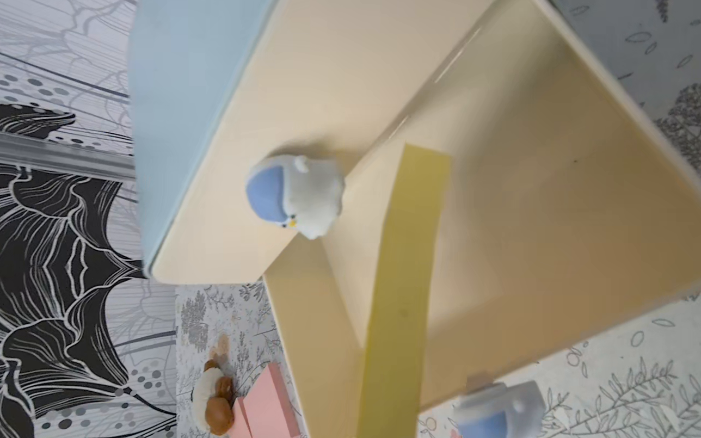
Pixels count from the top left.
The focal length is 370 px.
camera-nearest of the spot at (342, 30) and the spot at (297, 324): the spot at (342, 30)
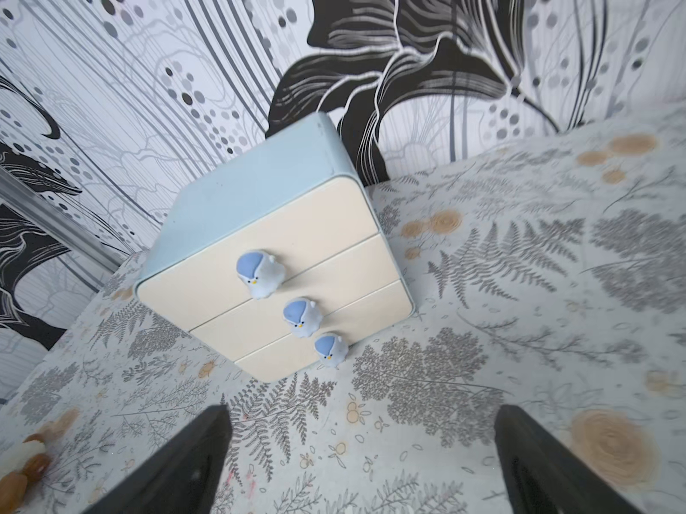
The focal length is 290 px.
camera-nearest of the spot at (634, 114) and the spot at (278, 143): the spot at (278, 143)
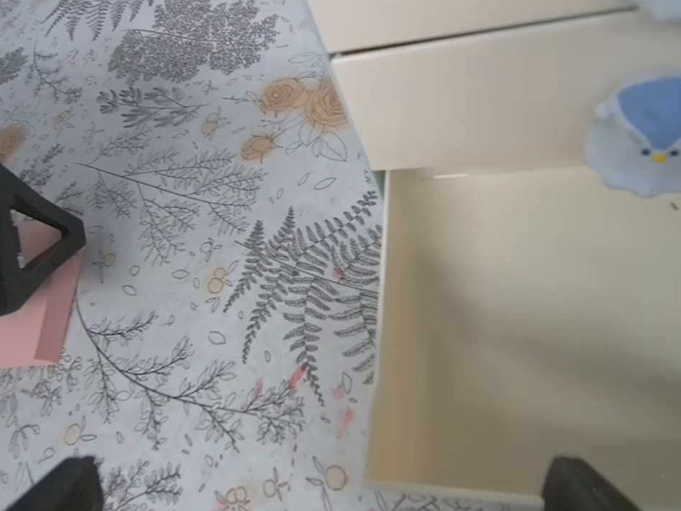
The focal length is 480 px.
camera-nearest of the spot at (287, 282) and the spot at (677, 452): the spot at (677, 452)
